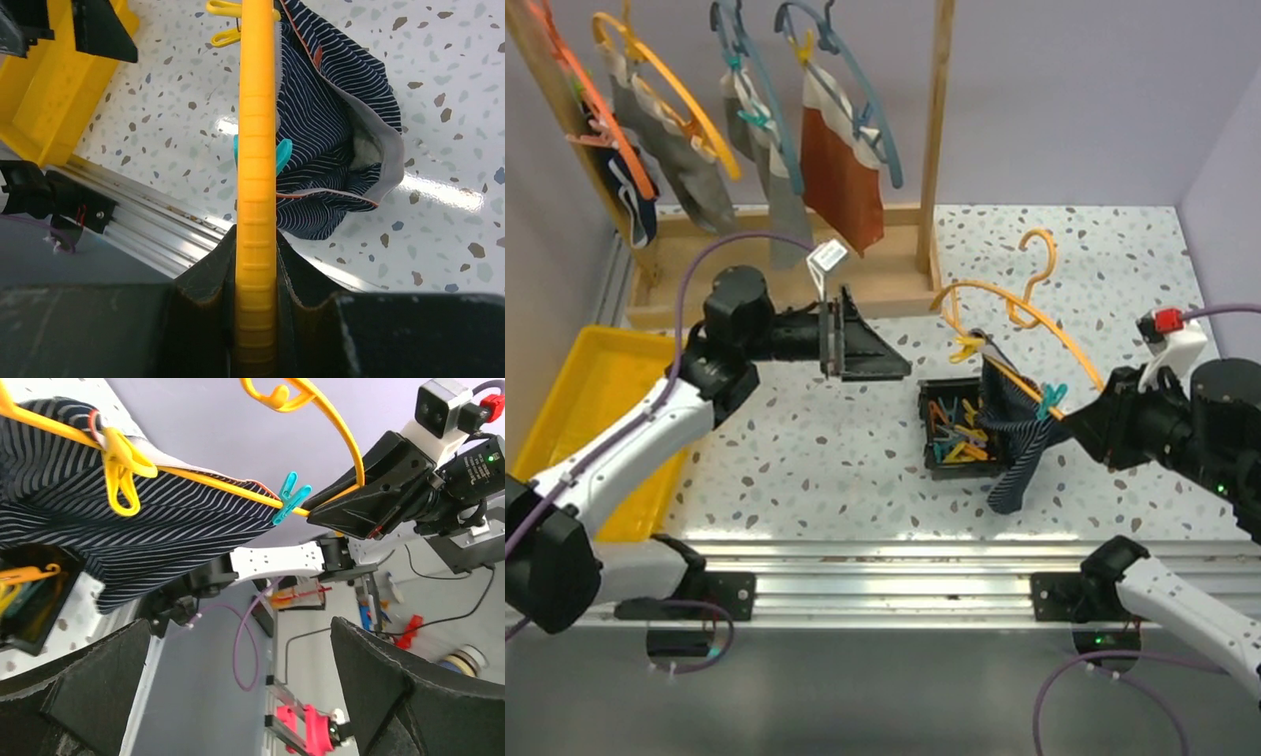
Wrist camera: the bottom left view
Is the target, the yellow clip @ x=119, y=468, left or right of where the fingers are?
left
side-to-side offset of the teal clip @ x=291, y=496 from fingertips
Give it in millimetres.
right: 40 millimetres
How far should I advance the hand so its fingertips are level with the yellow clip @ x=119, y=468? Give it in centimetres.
8.4 centimetres
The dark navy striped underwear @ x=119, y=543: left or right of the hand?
left
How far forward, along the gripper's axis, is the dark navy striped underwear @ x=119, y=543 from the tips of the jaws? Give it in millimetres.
126 millimetres
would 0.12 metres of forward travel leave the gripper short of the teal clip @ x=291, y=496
yes
